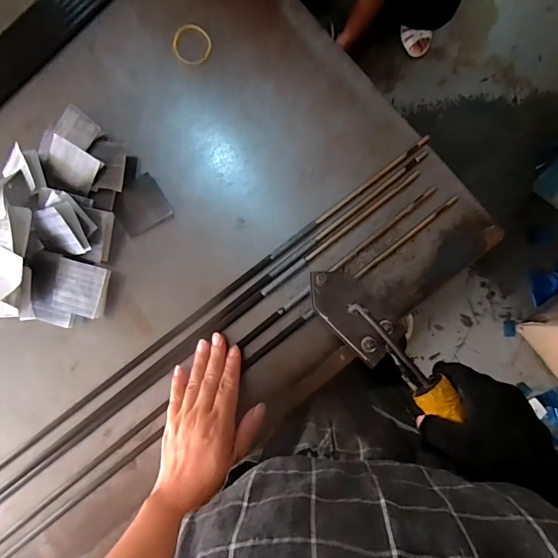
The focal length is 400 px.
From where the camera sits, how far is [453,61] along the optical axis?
134.7cm

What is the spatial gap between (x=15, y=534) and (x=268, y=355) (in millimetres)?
337

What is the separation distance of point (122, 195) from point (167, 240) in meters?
0.07

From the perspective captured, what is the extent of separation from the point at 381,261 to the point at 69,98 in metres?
0.41

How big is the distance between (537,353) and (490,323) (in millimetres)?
162

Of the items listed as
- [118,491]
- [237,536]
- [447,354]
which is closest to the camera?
[237,536]

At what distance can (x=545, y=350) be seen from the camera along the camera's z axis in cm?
119.2

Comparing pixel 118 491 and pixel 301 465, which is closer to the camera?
pixel 301 465

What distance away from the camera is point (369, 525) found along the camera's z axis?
203 millimetres

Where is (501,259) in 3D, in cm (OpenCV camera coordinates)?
(72.1, -6.4, 129.8)

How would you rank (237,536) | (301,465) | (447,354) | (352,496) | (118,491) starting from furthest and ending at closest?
1. (447,354)
2. (118,491)
3. (301,465)
4. (352,496)
5. (237,536)

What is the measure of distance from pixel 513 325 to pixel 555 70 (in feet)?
2.87

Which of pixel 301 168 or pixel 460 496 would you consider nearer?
pixel 460 496

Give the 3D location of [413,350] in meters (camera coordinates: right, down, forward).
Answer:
(0.421, 0.224, 1.247)

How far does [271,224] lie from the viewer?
443 mm

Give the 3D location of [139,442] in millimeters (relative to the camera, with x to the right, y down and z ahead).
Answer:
(-152, 179, 437)

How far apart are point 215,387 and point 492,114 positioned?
1.23 m

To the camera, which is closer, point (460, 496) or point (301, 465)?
point (460, 496)

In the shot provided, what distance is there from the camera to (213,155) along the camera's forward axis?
0.46m

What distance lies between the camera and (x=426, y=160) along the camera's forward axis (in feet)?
1.46

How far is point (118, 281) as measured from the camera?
457 millimetres

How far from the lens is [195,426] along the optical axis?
1.264 ft

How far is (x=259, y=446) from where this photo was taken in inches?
15.04
